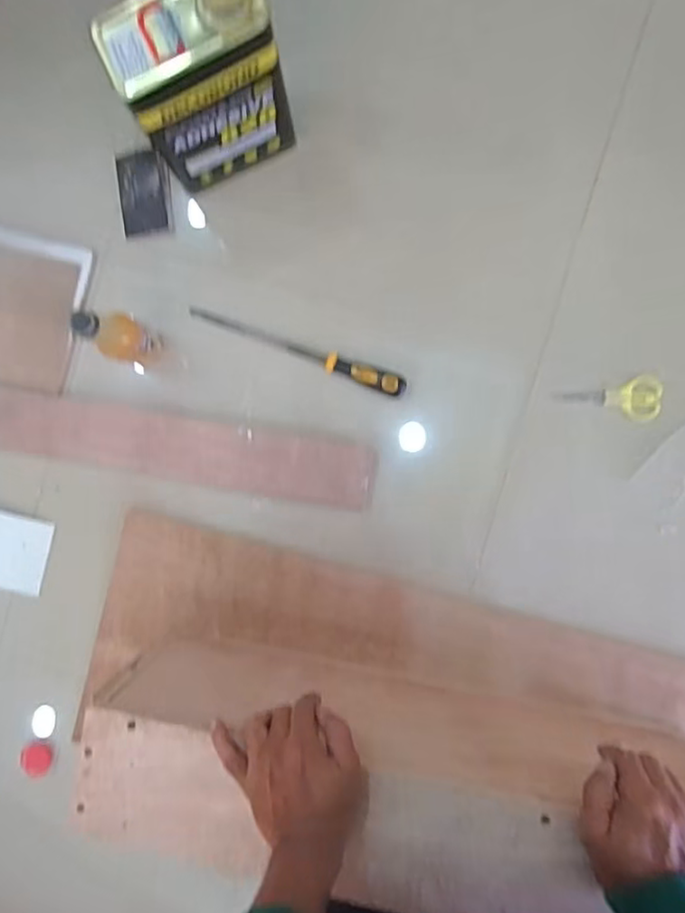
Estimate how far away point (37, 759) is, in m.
0.85
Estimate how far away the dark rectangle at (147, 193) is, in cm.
83.3
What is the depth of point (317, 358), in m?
0.80
